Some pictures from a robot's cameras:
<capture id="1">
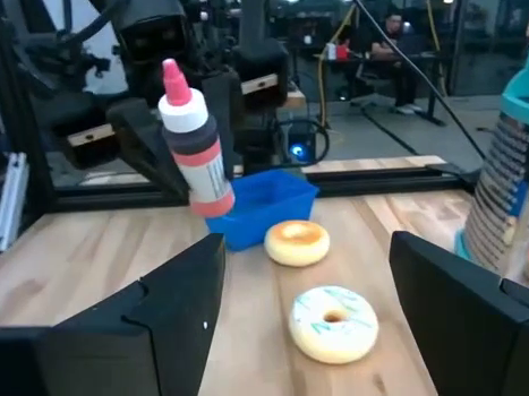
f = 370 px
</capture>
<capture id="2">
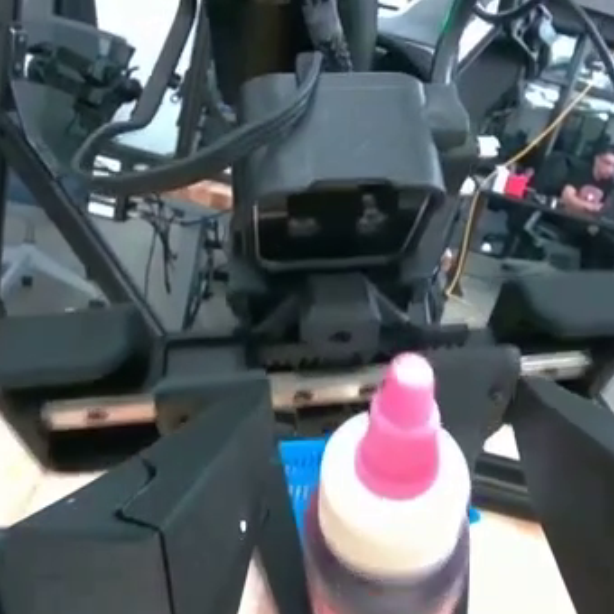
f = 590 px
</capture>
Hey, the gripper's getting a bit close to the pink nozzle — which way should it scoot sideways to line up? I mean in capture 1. Left.
